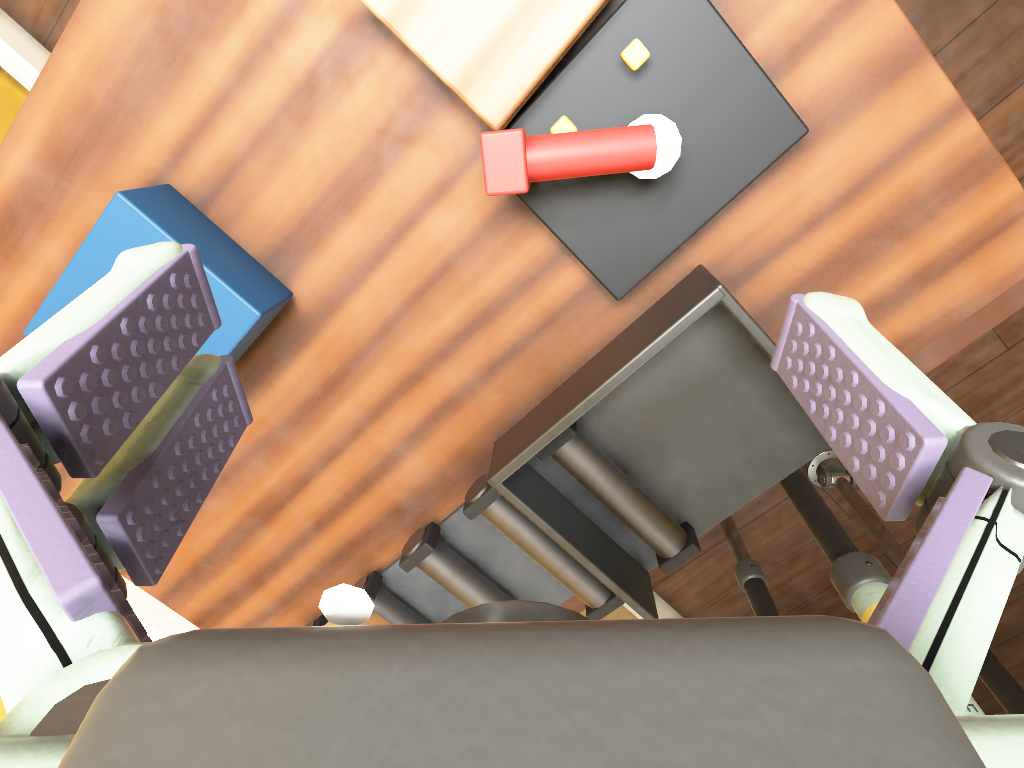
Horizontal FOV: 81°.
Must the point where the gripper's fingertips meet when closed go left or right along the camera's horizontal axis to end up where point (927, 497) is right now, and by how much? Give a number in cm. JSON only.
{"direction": "right", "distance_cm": 6.8}

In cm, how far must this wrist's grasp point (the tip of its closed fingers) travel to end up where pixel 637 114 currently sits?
25.5

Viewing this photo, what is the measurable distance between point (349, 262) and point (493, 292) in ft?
0.313

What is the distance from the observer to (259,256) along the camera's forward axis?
393 mm

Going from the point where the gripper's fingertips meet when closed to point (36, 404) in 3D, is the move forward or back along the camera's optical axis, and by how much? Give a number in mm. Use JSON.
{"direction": "back", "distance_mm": 51}

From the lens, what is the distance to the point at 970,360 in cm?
120.5

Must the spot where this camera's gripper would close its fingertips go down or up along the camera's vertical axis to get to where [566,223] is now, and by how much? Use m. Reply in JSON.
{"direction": "up", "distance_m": 0.085}

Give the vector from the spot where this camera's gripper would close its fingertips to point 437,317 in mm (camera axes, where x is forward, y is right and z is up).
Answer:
(269, -48, 33)

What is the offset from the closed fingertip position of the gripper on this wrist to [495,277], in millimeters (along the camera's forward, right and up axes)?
(256, -9, 58)

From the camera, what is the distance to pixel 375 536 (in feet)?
1.566

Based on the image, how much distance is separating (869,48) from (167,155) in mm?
410

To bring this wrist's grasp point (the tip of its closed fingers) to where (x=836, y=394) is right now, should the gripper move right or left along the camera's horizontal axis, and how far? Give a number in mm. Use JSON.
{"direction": "right", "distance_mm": 62}

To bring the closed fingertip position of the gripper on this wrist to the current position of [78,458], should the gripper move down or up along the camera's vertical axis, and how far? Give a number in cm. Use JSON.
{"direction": "down", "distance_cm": 2.2}

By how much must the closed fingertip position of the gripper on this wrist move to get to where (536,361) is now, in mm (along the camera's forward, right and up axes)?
(277, 18, 4)

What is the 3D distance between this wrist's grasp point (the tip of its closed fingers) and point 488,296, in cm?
26.5

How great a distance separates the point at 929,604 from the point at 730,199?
1.054ft

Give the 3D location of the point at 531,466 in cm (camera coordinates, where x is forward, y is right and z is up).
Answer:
(43.3, 1.4, -5.9)

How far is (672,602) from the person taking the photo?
149.9cm

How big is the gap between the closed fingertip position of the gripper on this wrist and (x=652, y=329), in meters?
0.234

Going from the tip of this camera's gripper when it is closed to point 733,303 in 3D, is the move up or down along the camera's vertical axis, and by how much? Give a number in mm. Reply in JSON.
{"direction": "up", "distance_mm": 33}
